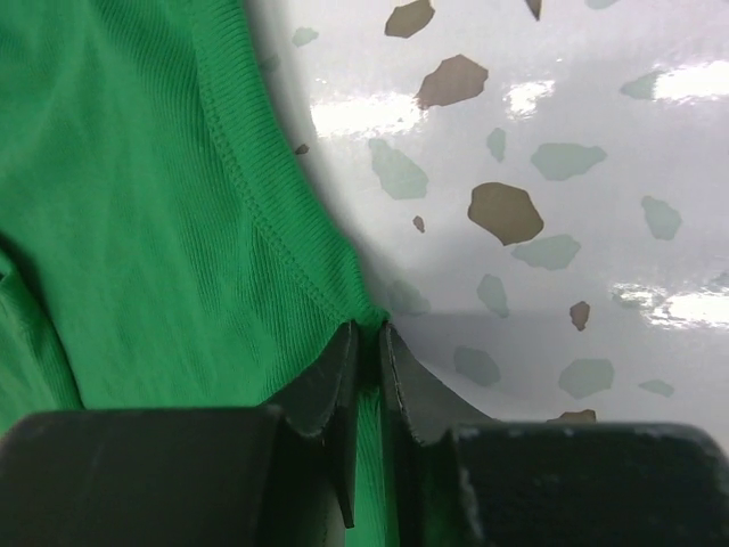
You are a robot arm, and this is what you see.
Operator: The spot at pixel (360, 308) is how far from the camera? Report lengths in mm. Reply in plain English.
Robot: The depth of the spot at pixel (360, 308) is 146 mm.
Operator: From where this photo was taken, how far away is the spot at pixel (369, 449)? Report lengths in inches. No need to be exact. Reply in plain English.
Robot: The distance between the lens and the spot at pixel (369, 449) is 6 in.
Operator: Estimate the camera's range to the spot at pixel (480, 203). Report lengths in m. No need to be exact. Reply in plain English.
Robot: The spot at pixel (480, 203) sits 0.13 m from the camera.
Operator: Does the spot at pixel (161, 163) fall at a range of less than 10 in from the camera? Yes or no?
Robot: yes
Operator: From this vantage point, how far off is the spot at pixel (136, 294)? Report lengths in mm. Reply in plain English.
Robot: In camera coordinates, the spot at pixel (136, 294) has a depth of 190 mm.
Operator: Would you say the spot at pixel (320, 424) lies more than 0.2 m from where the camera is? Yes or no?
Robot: no
